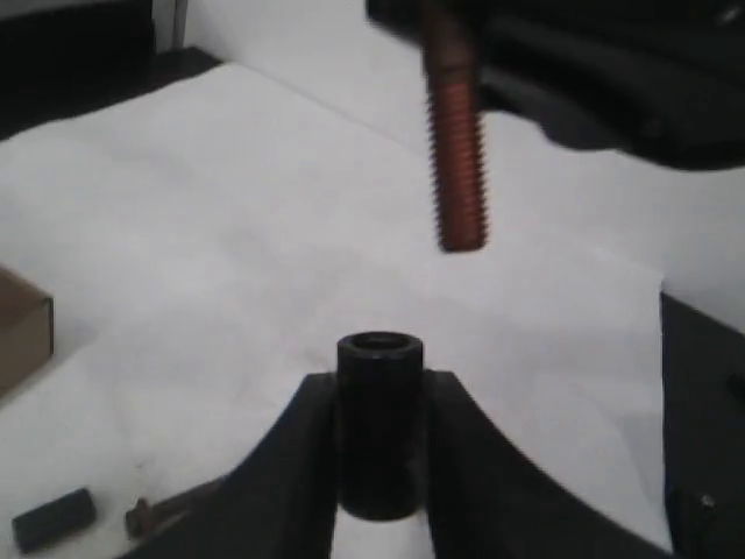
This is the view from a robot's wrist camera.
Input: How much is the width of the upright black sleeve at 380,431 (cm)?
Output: 1.6 cm
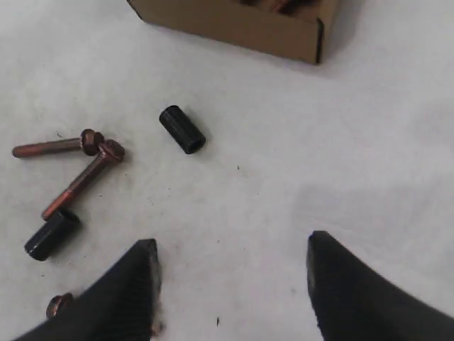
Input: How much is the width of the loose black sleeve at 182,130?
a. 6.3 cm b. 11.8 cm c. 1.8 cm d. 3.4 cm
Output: c
